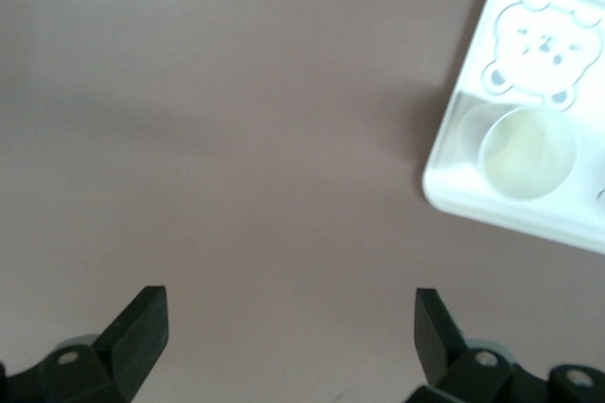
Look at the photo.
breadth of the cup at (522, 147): 0.106 m
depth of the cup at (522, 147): 0.395 m
